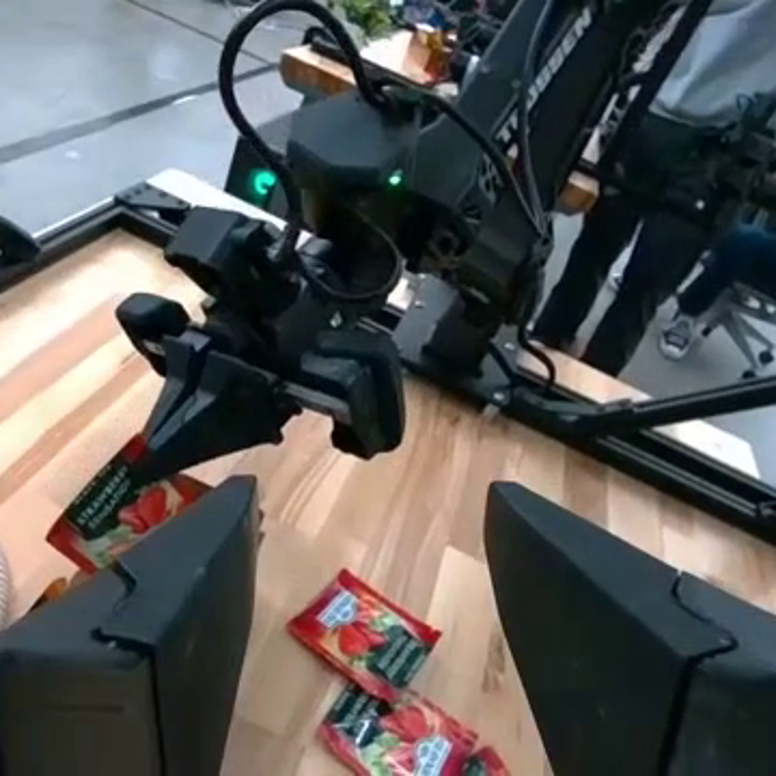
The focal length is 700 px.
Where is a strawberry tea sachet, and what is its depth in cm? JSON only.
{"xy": [365, 634], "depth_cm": 42.0}
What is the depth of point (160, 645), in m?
0.058
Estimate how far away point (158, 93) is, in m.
3.395
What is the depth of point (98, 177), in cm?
253.8
